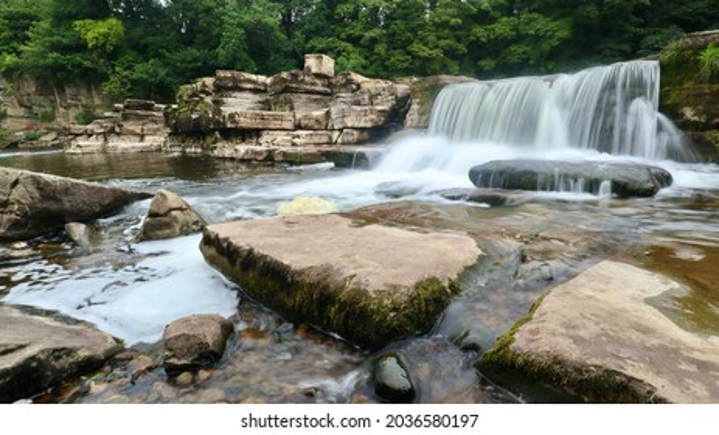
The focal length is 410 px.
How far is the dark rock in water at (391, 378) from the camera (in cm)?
176.7
